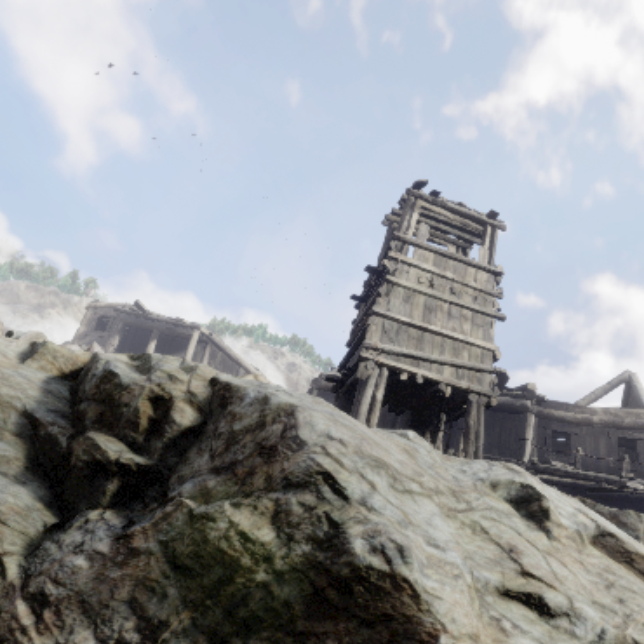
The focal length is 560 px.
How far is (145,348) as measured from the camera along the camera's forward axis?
3546 cm

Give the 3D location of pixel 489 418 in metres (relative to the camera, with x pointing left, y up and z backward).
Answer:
(-6.98, -4.06, -22.15)

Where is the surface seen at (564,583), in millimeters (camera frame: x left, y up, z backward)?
(-2298, -2487, -4925)

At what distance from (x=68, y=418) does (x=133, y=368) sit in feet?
2.76

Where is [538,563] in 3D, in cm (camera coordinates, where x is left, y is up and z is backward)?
(-207, -230, -499)

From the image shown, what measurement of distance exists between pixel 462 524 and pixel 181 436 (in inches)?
112

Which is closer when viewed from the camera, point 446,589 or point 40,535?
point 446,589

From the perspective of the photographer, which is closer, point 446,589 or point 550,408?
point 446,589

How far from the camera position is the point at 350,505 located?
3.92 m

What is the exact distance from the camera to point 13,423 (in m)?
6.06

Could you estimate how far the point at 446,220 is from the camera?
17540 mm

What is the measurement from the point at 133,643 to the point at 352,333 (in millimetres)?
14267

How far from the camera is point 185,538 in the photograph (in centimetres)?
406

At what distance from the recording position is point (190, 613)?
3.77m

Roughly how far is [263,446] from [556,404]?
1972 centimetres

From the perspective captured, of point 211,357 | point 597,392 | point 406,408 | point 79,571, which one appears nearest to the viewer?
point 79,571

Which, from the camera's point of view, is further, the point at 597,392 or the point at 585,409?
the point at 597,392

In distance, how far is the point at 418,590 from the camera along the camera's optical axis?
3.33 metres

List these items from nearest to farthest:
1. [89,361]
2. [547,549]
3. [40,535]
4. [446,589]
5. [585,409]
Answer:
[446,589]
[40,535]
[547,549]
[89,361]
[585,409]

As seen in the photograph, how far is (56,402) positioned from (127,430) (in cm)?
144

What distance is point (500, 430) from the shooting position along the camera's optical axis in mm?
21810

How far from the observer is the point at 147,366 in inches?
248

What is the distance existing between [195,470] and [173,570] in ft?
3.47
